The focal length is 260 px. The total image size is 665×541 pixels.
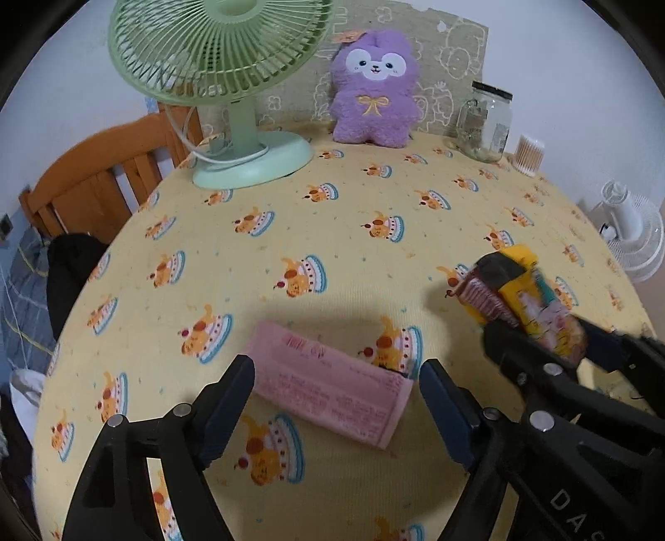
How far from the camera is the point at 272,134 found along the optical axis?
322 mm

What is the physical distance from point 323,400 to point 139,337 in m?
0.137

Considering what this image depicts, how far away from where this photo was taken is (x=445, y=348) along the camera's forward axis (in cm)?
14.0

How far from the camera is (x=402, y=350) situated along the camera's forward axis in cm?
14.1

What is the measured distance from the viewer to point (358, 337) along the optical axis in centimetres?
14.6

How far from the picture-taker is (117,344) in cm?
13.5

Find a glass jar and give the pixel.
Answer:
(484,121)

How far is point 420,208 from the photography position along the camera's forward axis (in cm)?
23.1

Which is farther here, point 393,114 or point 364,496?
point 393,114

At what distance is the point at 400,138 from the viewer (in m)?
0.329

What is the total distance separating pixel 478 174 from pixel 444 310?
26.6cm

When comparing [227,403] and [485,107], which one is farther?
[485,107]

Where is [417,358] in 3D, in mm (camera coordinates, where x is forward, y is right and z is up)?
(137, 46, -38)

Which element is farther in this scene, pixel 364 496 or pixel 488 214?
pixel 488 214

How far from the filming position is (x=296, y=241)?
0.654ft

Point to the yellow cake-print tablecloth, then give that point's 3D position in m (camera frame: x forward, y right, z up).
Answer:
(333, 233), at (0.204, -0.002, 0.046)

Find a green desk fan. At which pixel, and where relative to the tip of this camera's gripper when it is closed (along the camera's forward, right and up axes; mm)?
[225, 83], offset (24, -97, 217)

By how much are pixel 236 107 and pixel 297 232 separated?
0.196 metres

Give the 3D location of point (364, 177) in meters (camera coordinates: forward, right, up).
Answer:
(0.270, 0.033, 0.128)

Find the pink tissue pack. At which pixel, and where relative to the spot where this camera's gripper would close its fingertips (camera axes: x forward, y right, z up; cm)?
(333, 385), offset (-0.9, -0.1, -1.2)

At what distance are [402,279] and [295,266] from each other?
7.6cm
